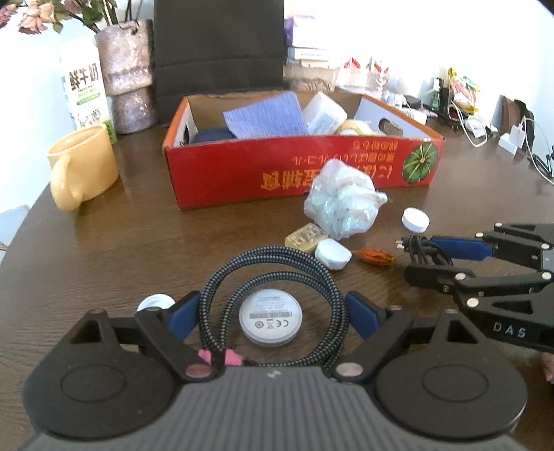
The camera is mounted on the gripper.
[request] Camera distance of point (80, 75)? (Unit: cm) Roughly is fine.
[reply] 30
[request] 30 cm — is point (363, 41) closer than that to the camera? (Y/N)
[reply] N
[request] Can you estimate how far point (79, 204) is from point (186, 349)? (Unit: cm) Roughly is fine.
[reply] 29
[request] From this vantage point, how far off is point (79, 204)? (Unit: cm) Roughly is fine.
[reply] 25
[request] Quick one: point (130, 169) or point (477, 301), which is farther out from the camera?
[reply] point (130, 169)
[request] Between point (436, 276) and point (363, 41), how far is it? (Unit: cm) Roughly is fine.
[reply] 65
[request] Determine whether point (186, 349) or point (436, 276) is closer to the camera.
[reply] point (186, 349)
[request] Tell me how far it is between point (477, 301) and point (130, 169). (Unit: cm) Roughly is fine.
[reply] 42
